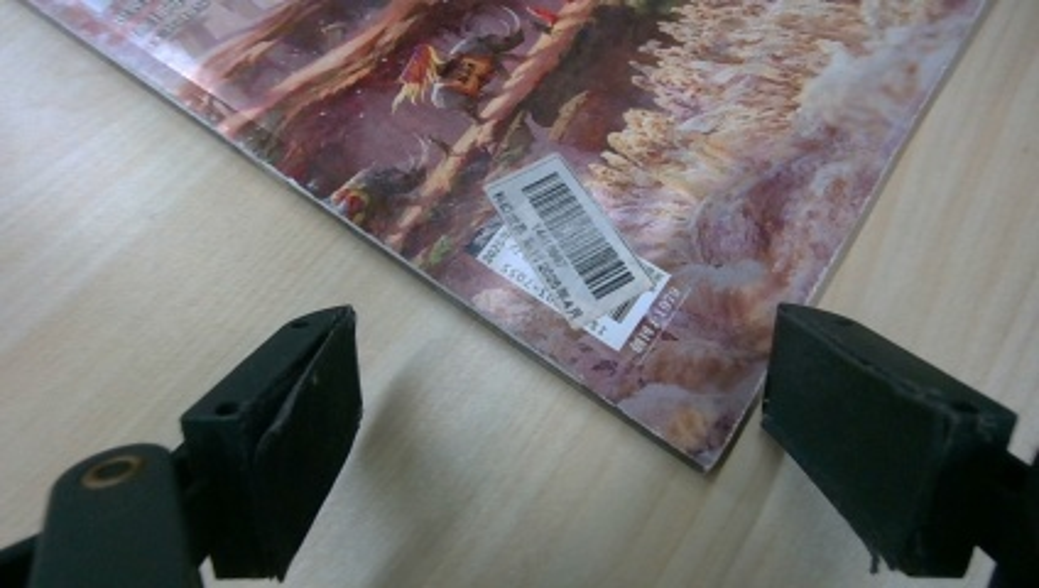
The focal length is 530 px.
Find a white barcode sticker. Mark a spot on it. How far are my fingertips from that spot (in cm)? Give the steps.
Where the fingertips would meet: at (565, 329), depth ≈ 11.4 cm
White barcode sticker: at (579, 256), depth ≈ 11.5 cm
Forward = object depth - fingertip depth = 11.5 - 11.4 = 0.1 cm
Right of the fingertips ≈ 0.3 cm
Down from the fingertips ≈ -1.6 cm
Total distance = sqrt(forward^2 + right^2 + down^2) = sqrt(0.1^2 + 0.3^2 + (-1.6)^2) = 1.6 cm
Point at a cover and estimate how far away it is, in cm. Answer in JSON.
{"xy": [611, 158], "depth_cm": 12.5}
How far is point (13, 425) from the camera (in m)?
0.12
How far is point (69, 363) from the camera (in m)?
0.12
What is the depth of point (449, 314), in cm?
11.8
